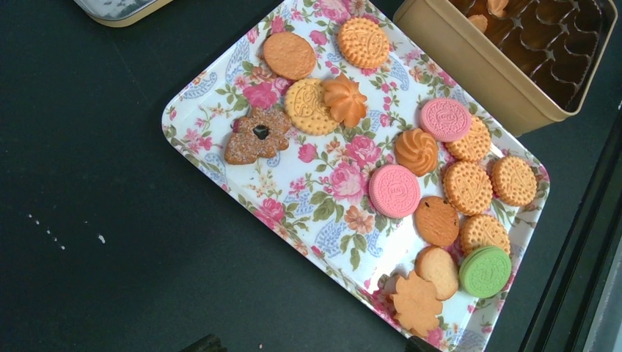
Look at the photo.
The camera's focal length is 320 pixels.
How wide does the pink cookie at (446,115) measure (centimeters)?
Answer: Around 4.5 cm, I'd say.
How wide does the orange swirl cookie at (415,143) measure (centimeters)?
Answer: Around 4.2 cm, I'd say.
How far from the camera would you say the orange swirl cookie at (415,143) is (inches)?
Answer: The camera is 10.6 in from the orange swirl cookie at (415,143).
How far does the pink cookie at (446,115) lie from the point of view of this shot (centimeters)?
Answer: 28.4 cm, roughly.
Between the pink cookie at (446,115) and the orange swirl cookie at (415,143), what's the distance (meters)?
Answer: I'd say 0.045 m.
